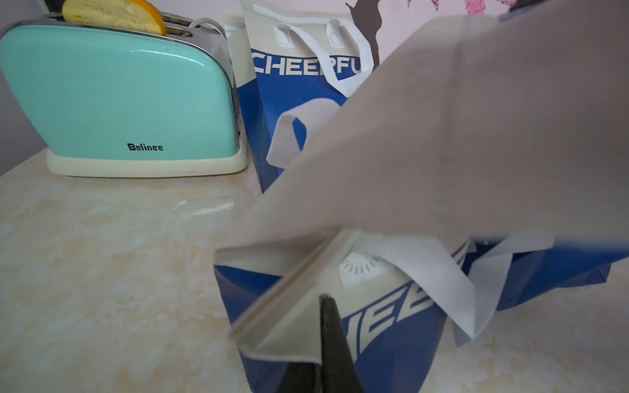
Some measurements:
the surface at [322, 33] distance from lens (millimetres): 310
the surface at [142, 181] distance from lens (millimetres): 345
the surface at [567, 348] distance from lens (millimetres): 281
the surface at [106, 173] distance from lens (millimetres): 327
